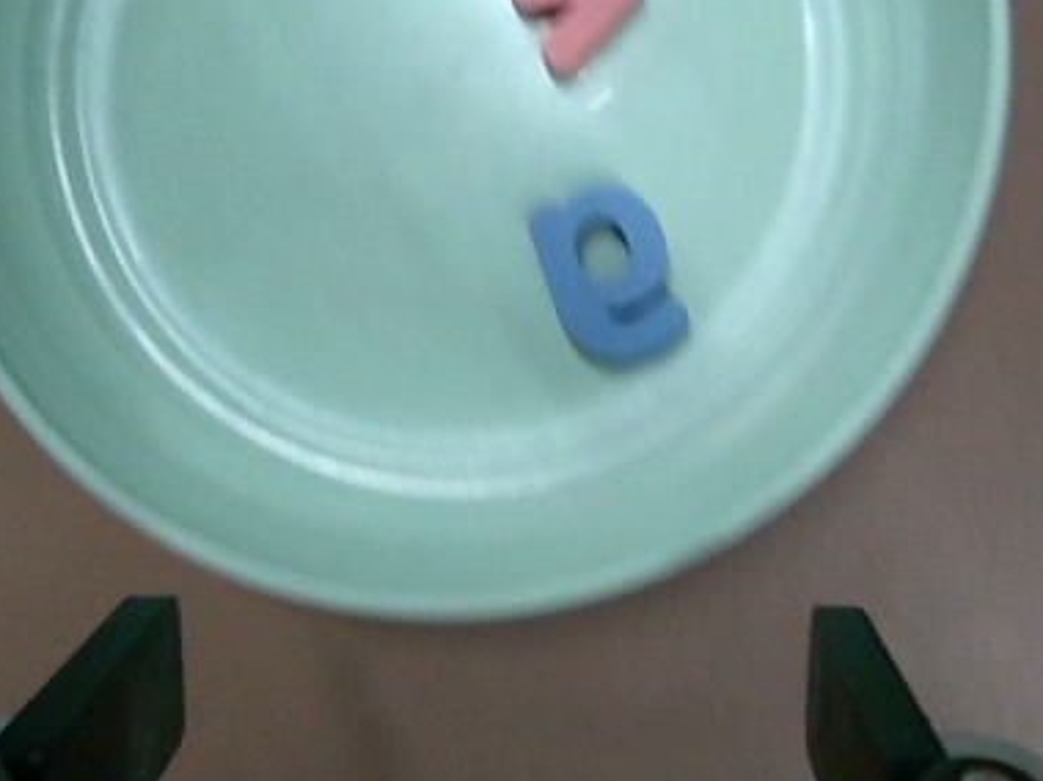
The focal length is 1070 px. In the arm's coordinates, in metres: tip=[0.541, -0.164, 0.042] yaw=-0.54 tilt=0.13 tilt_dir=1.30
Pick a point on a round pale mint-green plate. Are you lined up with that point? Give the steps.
Round pale mint-green plate: at (235, 125)
Where the gripper would land: (509, 615)
Offset right in the image: about -0.054 m
Offset up in the image: about 0.090 m
Image right, in the arm's axes = (cos(yaw), sin(yaw)) = (cos(-0.54), sin(-0.54)) = (0.858, -0.514)
Image up, in the arm's axes = (-sin(yaw), cos(yaw)) = (0.514, 0.858)
Move = offset right * image right + offset up * image up = -0.054 * (0.858, -0.514) + 0.090 * (0.514, 0.858) = (0.000, 0.105) m
Target = tip + move = (0.541, -0.164) + (0.000, 0.105) = (0.541, -0.059) m
Length of the move = sqrt(0.000^2 + 0.105^2) = 0.105 m
Lined up (within 0.02 m)? 0.105 >= 0.02, so no
